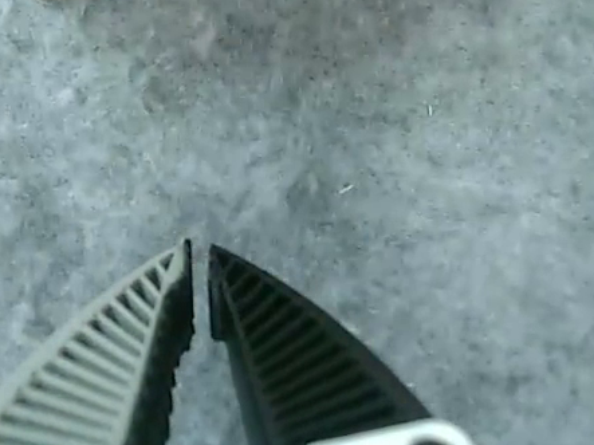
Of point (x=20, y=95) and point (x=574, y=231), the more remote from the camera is point (x=574, y=231).
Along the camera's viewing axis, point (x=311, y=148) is 18.2 cm out.
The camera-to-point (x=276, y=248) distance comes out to 17.9 cm.
